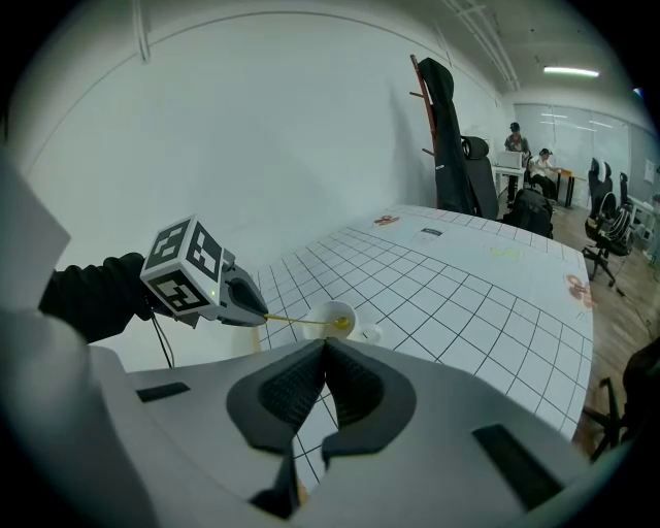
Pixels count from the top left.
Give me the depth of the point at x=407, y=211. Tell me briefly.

Looking through the camera, the point at x=407, y=211 is about 31 inches away.

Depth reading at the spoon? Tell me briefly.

The depth of the spoon is 11 inches.

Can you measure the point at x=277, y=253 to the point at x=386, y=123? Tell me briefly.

The Euclidean distance from the point at x=277, y=253 to the point at x=386, y=123 measures 40 inches.

